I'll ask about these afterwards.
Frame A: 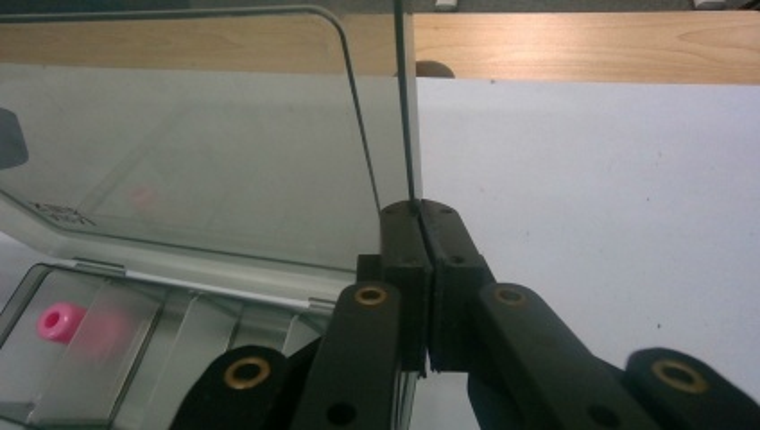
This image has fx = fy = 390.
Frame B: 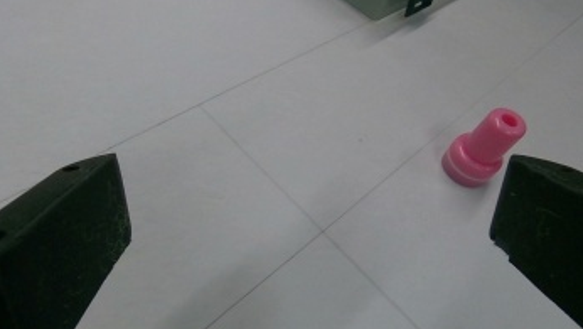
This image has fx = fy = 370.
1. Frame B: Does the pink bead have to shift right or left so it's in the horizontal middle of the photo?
left
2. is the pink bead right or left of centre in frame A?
left
